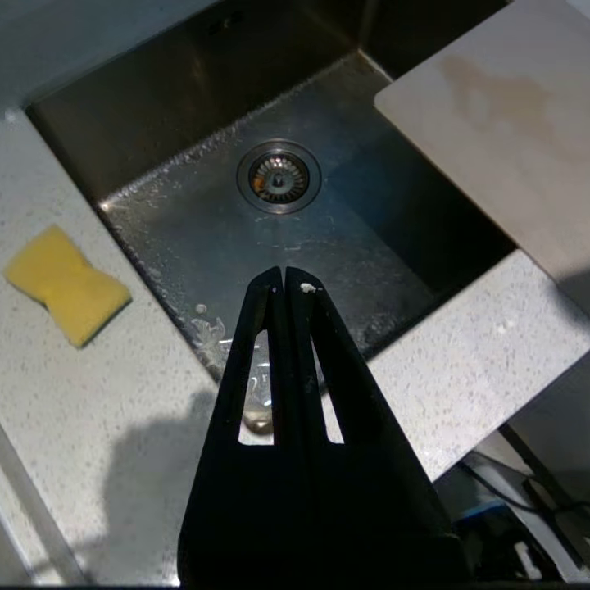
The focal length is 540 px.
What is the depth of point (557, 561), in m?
1.012
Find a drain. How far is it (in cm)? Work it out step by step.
Pixel: (279, 170)
Endpoints: (237, 177), (319, 177)
Size in pixels = 319 − 237 = 82 px
Actual size ≈ 11.4 cm
Distance = focal length × actual size ÷ size in pixels = 540 × 11.4 ÷ 82 = 75.1 cm
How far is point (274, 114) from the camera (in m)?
0.771
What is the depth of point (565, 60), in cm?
48.2
